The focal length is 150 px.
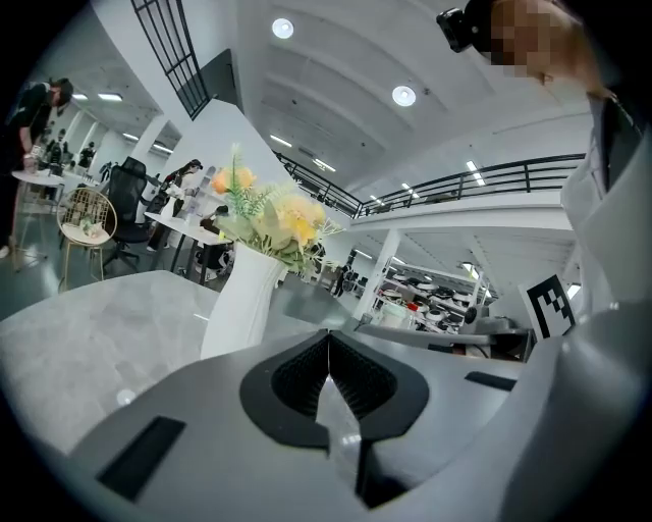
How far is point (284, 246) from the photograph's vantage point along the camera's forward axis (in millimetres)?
199

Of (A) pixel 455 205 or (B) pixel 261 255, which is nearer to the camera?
(B) pixel 261 255

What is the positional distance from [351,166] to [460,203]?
6.375 metres

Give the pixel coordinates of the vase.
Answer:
(245, 296)

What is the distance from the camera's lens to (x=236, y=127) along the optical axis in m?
2.671

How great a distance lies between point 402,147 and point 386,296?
535.7 centimetres

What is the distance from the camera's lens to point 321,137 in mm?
5854

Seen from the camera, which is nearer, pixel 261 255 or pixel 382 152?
pixel 261 255

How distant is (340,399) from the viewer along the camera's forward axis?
0.259 metres

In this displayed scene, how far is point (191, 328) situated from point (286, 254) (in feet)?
0.994

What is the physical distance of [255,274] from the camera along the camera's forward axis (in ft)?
0.639

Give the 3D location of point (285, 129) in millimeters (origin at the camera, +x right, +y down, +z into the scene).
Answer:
(-1975, -5943, 5918)

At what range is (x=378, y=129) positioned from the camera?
453.5 centimetres

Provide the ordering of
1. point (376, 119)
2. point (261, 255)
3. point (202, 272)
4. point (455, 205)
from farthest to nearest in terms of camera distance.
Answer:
point (376, 119) → point (455, 205) → point (202, 272) → point (261, 255)

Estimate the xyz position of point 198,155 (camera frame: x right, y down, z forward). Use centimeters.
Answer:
(-286.4, -222.8, 242.8)

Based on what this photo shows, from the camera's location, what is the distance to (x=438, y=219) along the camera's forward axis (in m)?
2.403

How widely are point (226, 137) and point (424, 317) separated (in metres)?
5.428

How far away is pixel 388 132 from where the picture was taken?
4.437 m
